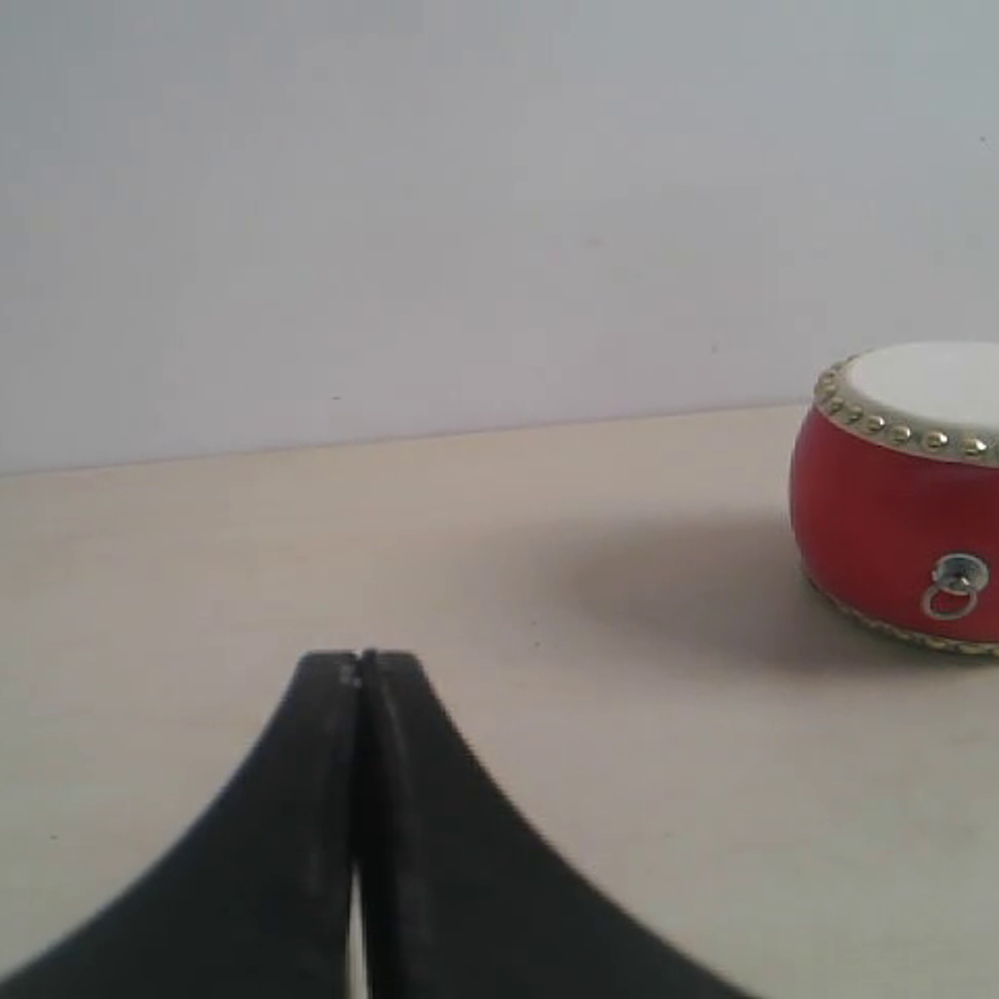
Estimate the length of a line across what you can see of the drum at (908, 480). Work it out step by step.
True size: about 13.0 cm
Edge pixels: (908, 344), (908, 639)
Size in the image = 639 - 344 = 295 px
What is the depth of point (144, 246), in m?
0.646
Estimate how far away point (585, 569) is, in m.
0.515
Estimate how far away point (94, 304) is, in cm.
66.5
